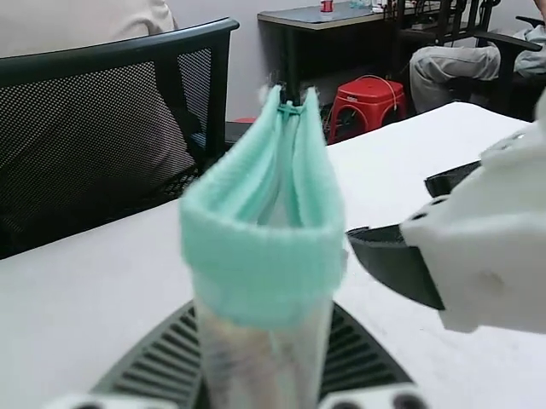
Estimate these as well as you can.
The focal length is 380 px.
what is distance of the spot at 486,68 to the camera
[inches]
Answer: I'd say 55.0 in.
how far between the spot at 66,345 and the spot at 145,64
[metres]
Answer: 0.393 m
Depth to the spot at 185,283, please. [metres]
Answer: Somewhere near 0.334 m.
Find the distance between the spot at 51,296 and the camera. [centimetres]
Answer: Roughly 33.1 cm from the viewpoint.
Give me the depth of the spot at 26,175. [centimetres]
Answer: Maybe 53.6 cm.
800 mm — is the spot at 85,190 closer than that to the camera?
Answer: yes
